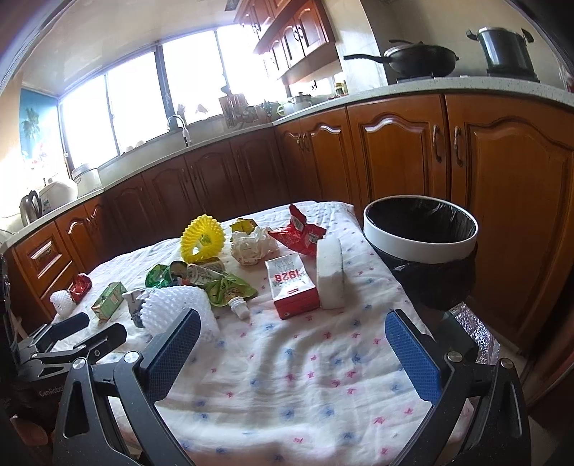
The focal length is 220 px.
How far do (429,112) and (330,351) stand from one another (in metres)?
0.651

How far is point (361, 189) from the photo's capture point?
92.9 centimetres

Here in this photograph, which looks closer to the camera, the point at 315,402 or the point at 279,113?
the point at 315,402

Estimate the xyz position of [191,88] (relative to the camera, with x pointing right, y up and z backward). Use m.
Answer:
(-1.025, 1.617, -1.657)

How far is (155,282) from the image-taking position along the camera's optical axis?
0.330m

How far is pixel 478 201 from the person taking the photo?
43.9 cm

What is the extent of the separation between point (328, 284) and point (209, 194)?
1548 mm

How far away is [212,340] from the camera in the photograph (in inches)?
9.03

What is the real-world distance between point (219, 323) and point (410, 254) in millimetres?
256

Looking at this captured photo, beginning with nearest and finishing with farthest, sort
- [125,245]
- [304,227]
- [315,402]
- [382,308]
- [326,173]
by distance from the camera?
[315,402]
[382,308]
[304,227]
[326,173]
[125,245]

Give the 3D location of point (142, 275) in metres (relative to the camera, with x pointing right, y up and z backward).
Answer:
(-0.343, -0.069, -0.421)

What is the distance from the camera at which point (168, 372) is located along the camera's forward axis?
69 millimetres

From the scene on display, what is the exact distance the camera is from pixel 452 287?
24.3 cm

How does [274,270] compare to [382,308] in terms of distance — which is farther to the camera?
[274,270]

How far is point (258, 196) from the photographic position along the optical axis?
5.612ft

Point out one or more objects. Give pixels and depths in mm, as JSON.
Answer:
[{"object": "black-lined bin", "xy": [422, 233], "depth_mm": 392}, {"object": "red carton", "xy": [292, 287], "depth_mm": 244}, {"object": "white foam block", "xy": [330, 274], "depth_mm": 215}]

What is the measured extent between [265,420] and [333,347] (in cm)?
9.3

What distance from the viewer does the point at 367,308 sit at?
21.8cm
